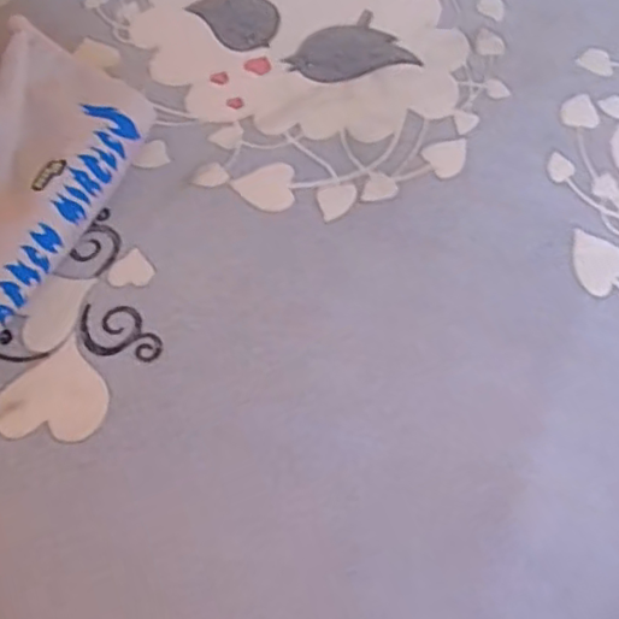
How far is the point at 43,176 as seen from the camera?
0.700 m

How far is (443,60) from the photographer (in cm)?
88.2

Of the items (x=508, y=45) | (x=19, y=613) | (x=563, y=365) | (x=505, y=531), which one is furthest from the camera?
(x=508, y=45)

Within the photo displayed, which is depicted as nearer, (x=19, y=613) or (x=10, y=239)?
(x=19, y=613)

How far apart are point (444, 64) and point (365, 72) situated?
9.5cm

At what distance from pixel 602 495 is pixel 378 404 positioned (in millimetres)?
190

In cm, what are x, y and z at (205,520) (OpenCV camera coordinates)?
(-8.8, 17.2, 64.2)

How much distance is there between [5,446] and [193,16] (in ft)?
1.847

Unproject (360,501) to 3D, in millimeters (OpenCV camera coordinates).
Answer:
(39, 156, 659)

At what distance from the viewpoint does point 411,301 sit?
73.4 centimetres

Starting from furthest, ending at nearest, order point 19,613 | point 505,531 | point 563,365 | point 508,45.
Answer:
point 508,45, point 563,365, point 505,531, point 19,613

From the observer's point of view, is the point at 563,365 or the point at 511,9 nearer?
the point at 563,365

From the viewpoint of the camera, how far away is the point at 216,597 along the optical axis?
0.616 metres

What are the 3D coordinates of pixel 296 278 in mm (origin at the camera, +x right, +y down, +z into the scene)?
(-14, -32, 744)

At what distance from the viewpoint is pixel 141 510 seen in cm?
64.0

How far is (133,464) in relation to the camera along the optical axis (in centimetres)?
65.6

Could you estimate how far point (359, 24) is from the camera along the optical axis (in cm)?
90.6

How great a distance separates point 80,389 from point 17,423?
0.061 meters

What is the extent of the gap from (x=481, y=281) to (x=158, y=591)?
399mm

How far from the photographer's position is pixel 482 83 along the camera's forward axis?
0.874 metres

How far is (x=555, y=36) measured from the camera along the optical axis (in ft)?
2.991

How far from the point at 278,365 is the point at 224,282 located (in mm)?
100

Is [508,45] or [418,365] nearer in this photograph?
[418,365]
